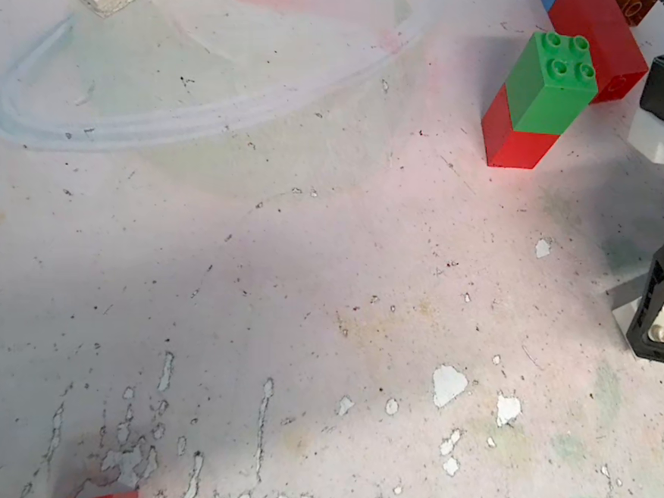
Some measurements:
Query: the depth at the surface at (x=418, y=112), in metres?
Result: 0.314 metres
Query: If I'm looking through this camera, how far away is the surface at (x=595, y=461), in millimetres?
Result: 252 millimetres
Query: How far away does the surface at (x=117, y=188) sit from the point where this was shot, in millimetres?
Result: 283 millimetres
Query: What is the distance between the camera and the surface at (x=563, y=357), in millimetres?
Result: 269 millimetres
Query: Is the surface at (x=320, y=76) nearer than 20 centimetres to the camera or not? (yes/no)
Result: no
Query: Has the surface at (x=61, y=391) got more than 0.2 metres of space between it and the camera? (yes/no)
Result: yes
